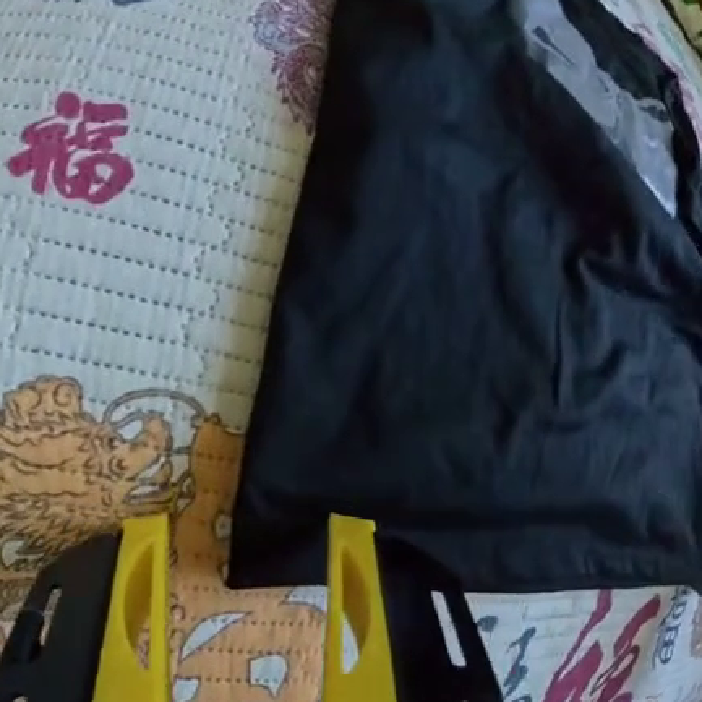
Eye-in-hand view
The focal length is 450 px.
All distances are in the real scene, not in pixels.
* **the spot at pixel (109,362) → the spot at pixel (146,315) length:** 2.0cm
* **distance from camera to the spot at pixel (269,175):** 17.0cm
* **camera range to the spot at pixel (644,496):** 26.3cm
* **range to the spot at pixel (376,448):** 16.9cm
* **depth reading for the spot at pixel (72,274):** 12.9cm
